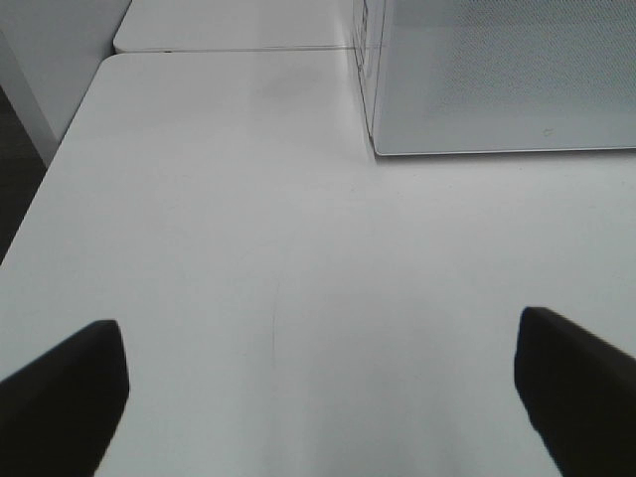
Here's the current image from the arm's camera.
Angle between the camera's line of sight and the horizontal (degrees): 50°
